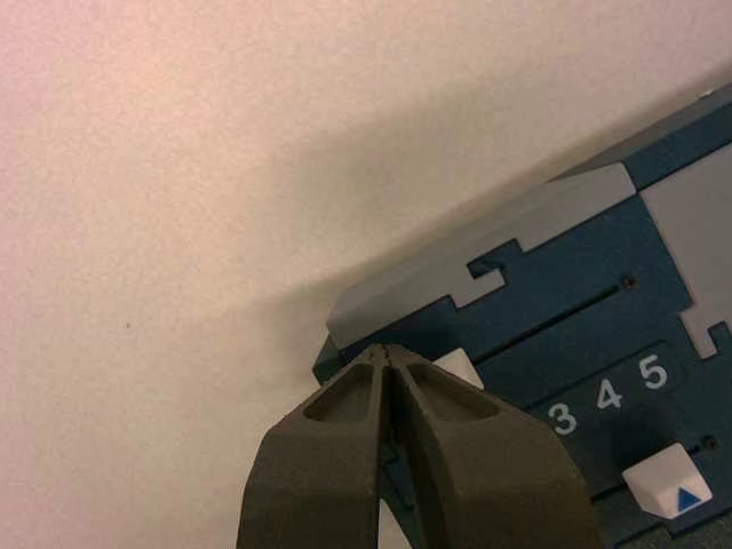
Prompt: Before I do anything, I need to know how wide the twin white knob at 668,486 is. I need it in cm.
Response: approximately 1.9 cm

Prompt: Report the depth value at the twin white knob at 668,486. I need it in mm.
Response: approximately 135 mm

